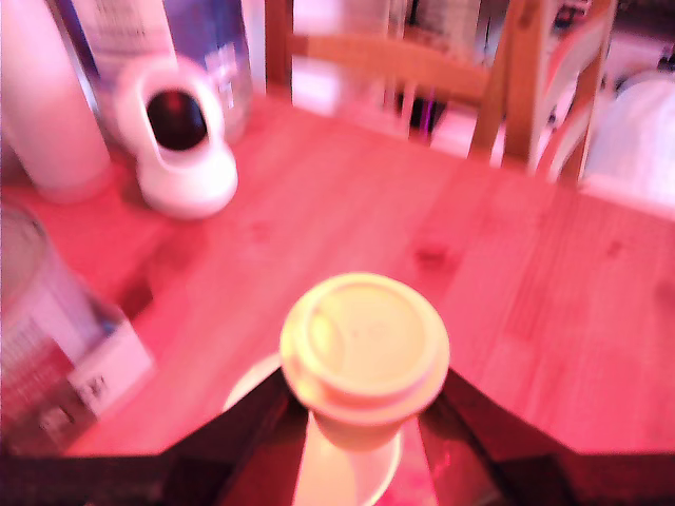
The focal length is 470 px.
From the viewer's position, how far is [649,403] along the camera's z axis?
30.6 cm

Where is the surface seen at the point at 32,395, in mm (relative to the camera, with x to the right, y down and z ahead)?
(-154, 70, 239)

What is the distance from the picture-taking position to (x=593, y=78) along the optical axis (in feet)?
2.310

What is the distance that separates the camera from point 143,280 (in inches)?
14.37

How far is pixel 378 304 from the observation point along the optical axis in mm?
106

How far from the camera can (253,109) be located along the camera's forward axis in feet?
1.740

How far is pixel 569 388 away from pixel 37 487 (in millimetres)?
321

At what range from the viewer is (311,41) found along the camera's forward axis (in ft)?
2.057

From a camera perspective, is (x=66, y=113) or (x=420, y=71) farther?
(x=420, y=71)

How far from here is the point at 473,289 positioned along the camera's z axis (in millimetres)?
366

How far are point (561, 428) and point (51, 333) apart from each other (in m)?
0.292

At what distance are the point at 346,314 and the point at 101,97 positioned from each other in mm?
403

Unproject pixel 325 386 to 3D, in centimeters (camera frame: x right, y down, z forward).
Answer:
(-0.3, 2.5, 9.2)

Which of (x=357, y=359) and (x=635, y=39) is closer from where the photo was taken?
(x=357, y=359)

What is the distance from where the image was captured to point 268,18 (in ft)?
2.037

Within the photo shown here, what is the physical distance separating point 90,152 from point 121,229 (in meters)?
0.078

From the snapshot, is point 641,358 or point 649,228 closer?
point 641,358

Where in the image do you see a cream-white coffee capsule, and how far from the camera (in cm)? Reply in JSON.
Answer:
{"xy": [365, 348], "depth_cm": 9.9}
